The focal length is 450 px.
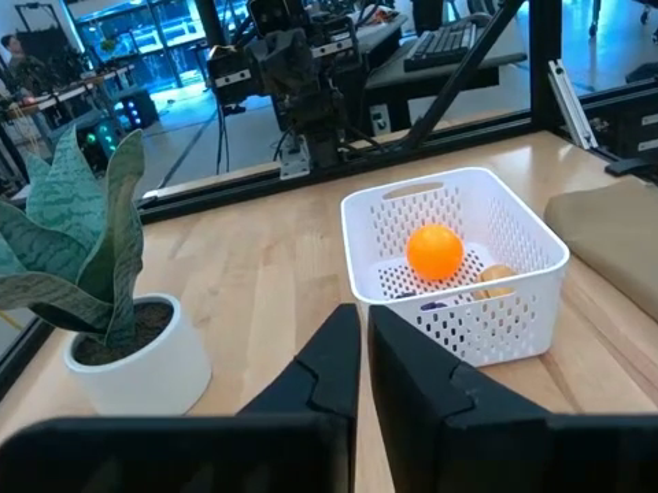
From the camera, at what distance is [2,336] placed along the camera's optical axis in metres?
2.165

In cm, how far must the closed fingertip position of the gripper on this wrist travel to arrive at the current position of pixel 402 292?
32.9

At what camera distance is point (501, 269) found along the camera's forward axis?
15.69 inches

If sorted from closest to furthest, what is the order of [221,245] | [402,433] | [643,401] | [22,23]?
[402,433] < [643,401] < [221,245] < [22,23]

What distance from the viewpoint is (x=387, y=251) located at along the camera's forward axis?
48.0 centimetres

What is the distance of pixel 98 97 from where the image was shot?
157.32 inches

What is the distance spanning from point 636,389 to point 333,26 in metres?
0.467

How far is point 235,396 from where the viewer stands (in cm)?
36.8

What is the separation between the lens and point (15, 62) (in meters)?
3.542

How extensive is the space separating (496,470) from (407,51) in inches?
48.92

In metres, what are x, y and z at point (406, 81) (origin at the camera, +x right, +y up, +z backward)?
(0.172, 0.366, -0.987)

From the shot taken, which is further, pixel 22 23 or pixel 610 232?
pixel 22 23

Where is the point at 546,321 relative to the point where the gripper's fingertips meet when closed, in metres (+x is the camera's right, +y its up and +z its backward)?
(0.146, -0.033, -0.207)

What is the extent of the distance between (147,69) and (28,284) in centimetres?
445.5

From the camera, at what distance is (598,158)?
58.5 centimetres

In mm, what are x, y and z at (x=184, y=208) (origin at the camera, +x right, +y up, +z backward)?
(-243, 63, -744)

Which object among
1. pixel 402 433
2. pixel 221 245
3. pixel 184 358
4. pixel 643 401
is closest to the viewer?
pixel 402 433

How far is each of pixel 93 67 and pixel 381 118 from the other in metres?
3.920

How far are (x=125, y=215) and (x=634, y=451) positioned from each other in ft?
1.037

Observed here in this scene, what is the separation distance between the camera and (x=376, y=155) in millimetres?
721

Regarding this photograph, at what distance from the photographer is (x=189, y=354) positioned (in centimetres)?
36.8

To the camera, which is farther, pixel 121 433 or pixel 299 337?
pixel 299 337

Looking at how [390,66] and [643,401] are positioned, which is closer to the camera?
[643,401]

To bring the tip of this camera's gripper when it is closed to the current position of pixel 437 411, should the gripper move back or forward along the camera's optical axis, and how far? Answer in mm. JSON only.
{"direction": "back", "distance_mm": 49}

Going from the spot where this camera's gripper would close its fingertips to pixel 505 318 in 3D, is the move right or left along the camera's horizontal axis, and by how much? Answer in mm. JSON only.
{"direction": "right", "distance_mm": 116}

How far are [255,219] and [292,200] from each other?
0.226 feet

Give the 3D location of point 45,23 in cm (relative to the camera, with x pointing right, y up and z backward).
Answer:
(-240.8, 189.5, -373.5)
